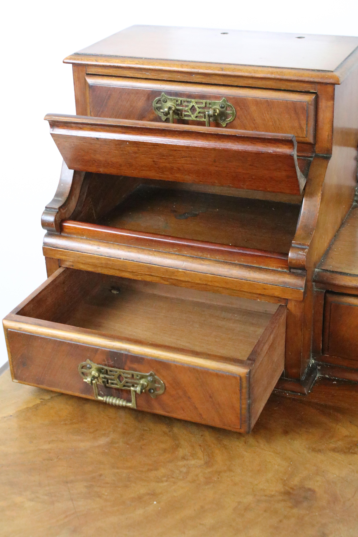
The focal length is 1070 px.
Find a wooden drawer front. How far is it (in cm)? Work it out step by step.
Pixel: (152, 346)
Edges: (3, 320), (283, 367)
Span in the image = √((283 − 3)² + (367 − 320)²) = 284 px
Real span ≈ 31.3 cm
Depth = focal length × real span ÷ span in the image = 1070 × 31.3 ÷ 284 = 117.9 cm
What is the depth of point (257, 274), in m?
1.197
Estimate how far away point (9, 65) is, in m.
1.635
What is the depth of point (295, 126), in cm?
118.9
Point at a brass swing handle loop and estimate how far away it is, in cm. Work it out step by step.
Pixel: (120, 382)
Edges: (79, 373), (163, 392)
Span in the image = √((163 − 79)² + (392 − 373)²) = 86 px
Real span ≈ 9.3 cm
Depth = focal length × real span ÷ span in the image = 1070 × 9.3 ÷ 86 = 115.7 cm
